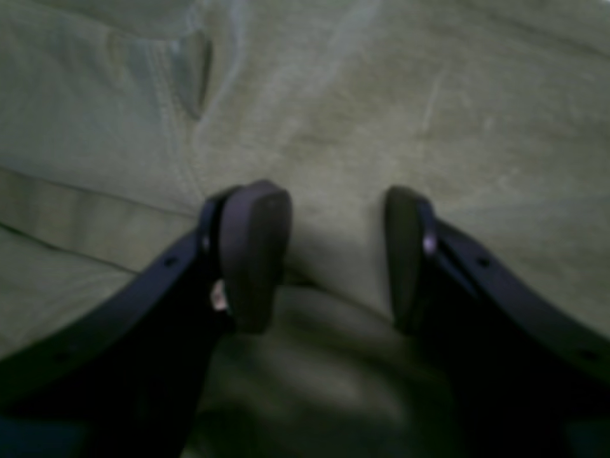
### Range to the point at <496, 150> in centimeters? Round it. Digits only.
12

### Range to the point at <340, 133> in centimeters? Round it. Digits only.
12

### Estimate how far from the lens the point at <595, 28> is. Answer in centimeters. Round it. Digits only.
11

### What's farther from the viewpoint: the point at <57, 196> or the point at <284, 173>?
point at <57, 196>

